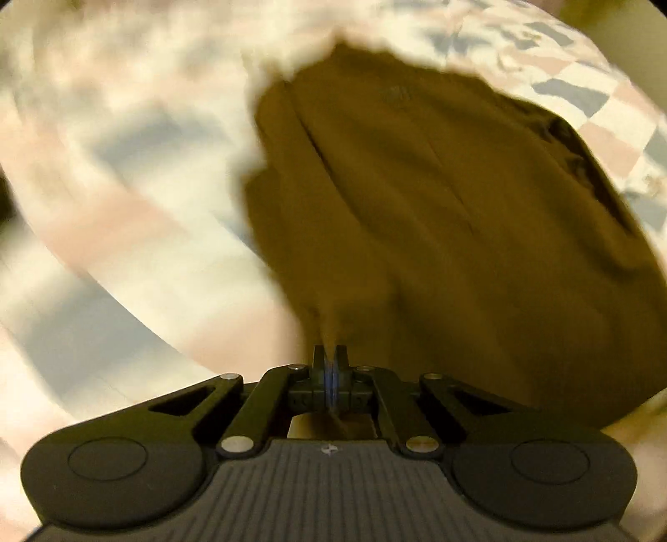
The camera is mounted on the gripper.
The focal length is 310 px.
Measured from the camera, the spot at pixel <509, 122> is 11 inches away.
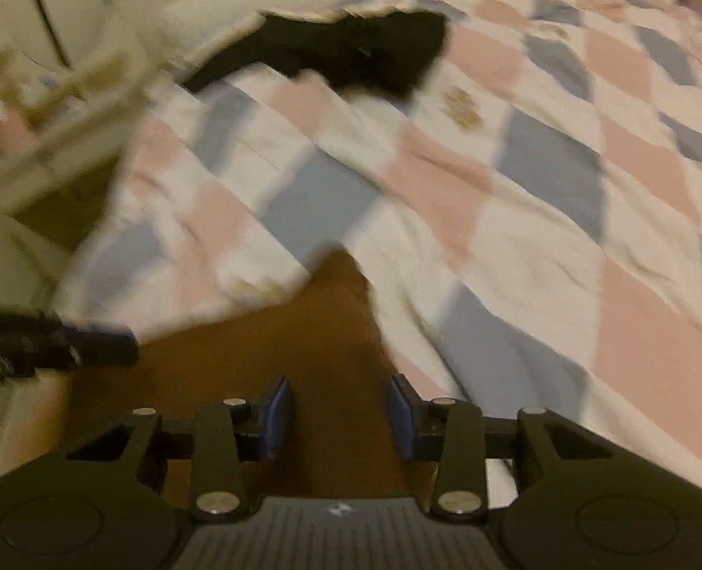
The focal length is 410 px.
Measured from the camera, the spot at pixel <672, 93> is 18 inches away.
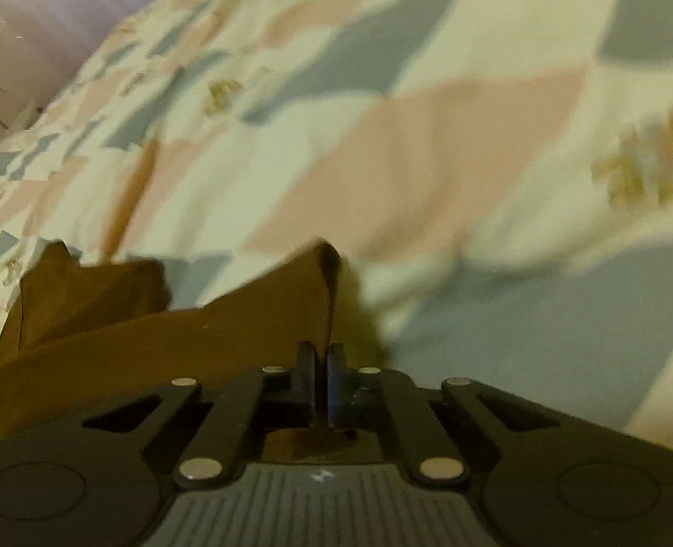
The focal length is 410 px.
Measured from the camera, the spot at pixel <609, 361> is 5 inches away.
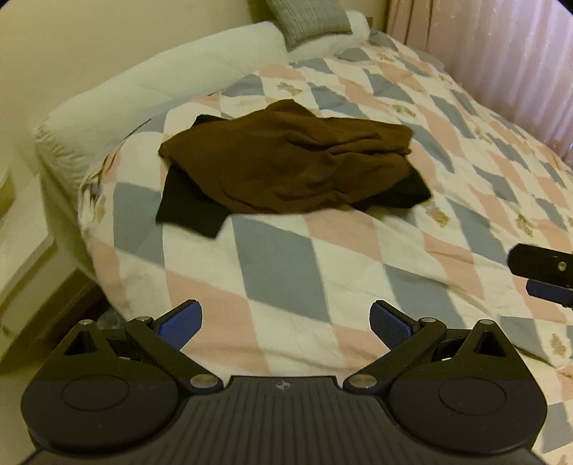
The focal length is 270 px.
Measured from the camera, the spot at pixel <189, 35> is 26 inches away.
